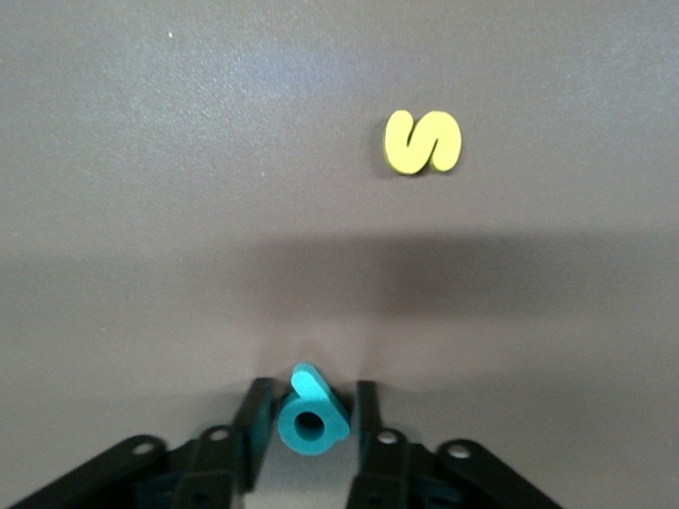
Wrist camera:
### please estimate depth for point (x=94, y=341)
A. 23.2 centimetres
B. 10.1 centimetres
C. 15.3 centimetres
C.

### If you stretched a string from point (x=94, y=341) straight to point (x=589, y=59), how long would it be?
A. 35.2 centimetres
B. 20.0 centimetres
B.

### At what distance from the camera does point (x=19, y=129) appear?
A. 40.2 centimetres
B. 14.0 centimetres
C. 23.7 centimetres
B.

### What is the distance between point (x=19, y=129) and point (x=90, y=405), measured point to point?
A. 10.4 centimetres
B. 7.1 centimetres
A.

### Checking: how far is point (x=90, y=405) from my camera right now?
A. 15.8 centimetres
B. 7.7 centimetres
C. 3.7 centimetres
A.

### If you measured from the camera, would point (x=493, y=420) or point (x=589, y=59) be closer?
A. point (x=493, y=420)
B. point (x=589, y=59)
B.

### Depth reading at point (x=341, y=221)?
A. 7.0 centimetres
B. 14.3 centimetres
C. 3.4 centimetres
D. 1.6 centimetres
B.

